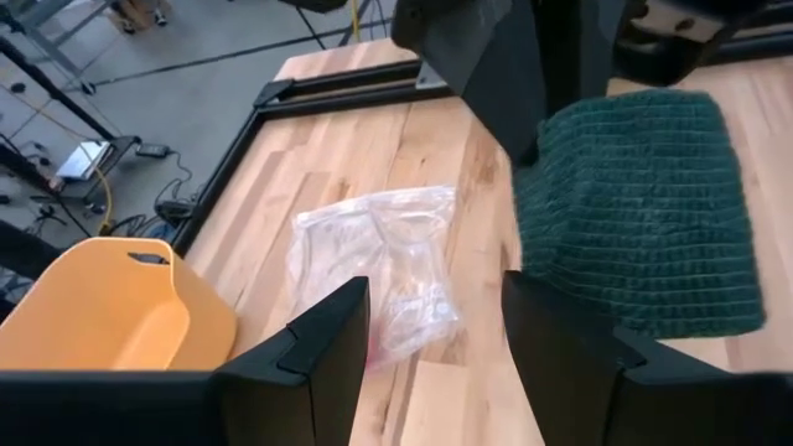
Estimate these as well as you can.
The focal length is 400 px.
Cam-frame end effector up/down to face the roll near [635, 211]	Up
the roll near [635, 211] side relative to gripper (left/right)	Right
